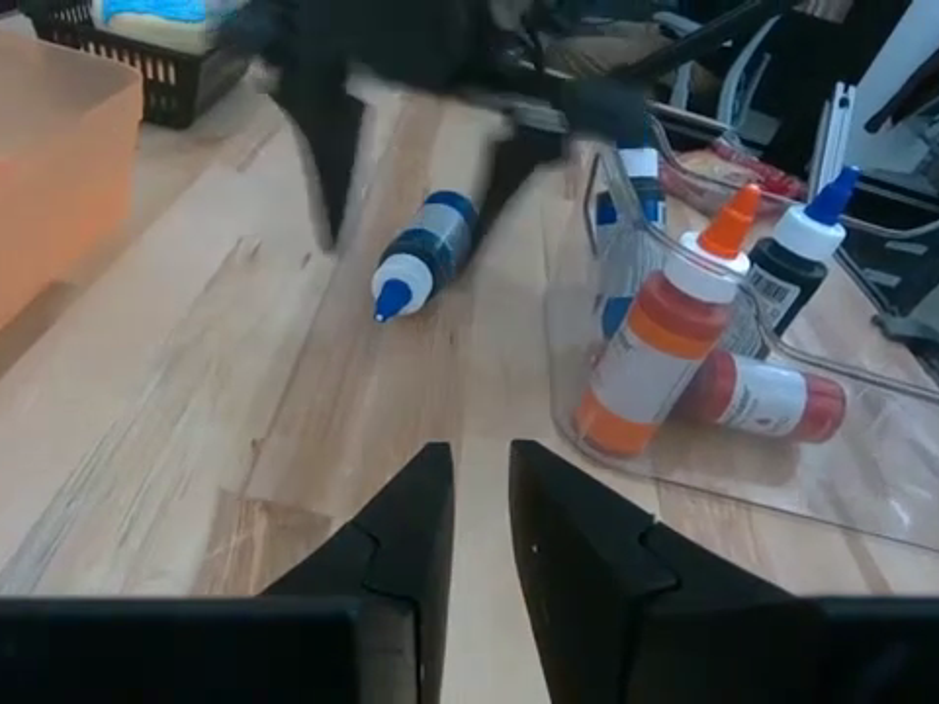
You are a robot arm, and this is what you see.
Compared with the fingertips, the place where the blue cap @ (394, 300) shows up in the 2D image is higher.
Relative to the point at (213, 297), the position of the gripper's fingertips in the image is lower.
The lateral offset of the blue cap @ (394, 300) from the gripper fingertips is 3 centimetres to the left.
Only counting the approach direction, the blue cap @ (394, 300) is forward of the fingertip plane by 20 centimetres.
